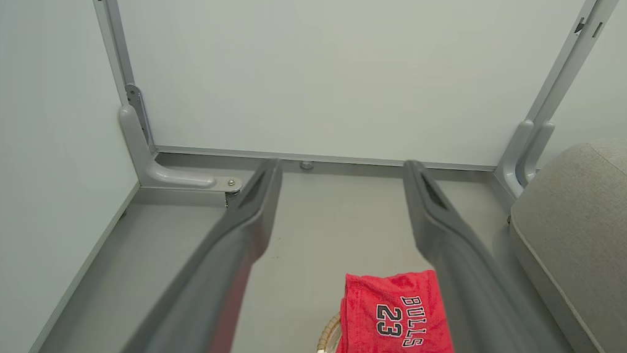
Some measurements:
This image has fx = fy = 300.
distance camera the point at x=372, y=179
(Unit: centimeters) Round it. The point at x=372, y=179 is at a depth of 83 cm.
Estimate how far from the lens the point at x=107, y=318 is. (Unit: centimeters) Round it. The z-distance from the camera to the point at x=107, y=318 is 50 cm.
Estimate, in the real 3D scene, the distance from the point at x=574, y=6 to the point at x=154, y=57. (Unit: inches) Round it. The point at x=574, y=6 and the point at x=154, y=57 are 34 in apart.
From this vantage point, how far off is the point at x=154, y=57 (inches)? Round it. From where the picture was taken, the point at x=154, y=57 is about 23 in away.
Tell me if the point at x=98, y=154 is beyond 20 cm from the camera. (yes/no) yes
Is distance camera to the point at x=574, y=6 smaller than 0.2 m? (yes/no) no
